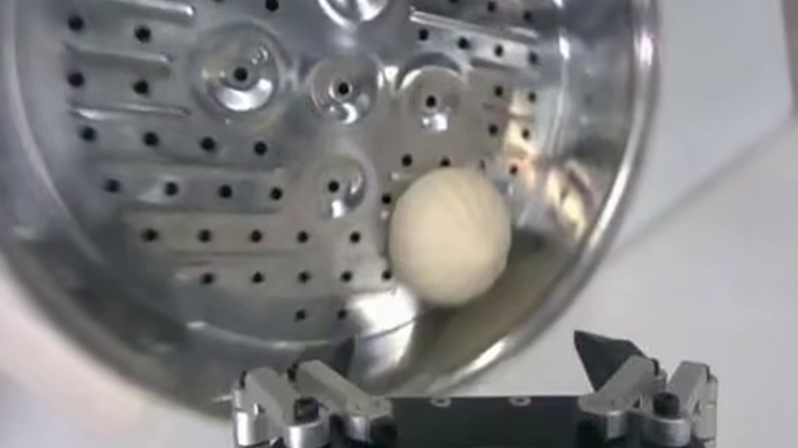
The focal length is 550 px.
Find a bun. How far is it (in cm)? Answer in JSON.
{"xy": [450, 234], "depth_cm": 28.5}
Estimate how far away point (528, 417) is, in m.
0.15
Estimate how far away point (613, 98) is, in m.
0.29
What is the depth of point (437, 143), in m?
0.30
